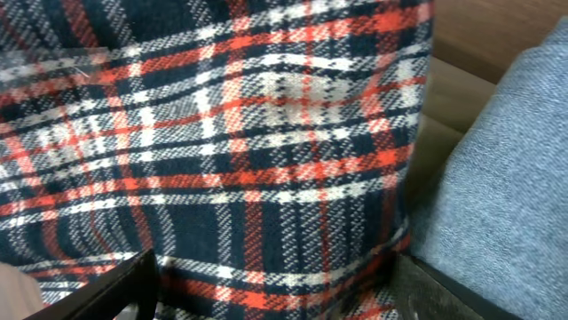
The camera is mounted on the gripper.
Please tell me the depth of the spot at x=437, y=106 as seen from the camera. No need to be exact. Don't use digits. Fifteen centimetres.
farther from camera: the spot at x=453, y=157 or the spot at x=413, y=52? The spot at x=453, y=157.
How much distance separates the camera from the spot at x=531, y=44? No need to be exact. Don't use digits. Fourteen centimetres.
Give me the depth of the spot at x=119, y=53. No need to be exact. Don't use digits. Nine centimetres.
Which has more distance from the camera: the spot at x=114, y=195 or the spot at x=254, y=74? The spot at x=114, y=195.
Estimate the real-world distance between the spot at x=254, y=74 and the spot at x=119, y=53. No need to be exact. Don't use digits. Five centimetres.
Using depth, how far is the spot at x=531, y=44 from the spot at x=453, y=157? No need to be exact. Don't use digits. Nine centimetres.
